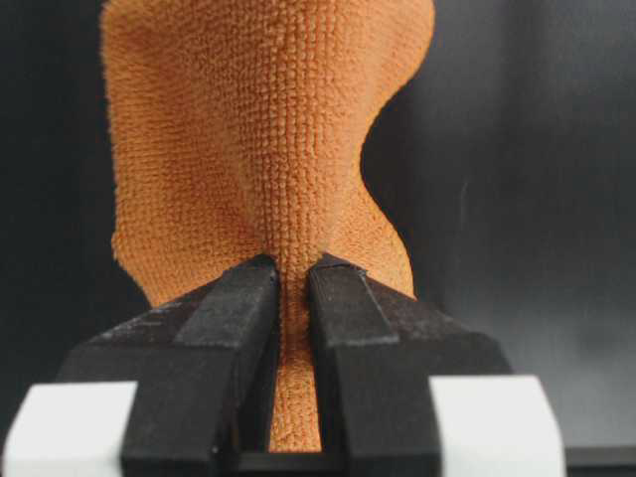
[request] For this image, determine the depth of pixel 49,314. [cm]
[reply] around 27.3cm
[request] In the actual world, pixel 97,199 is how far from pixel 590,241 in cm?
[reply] around 21.1cm
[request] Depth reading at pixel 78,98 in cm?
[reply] around 26.0cm
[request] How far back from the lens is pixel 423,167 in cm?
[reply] around 27.1cm
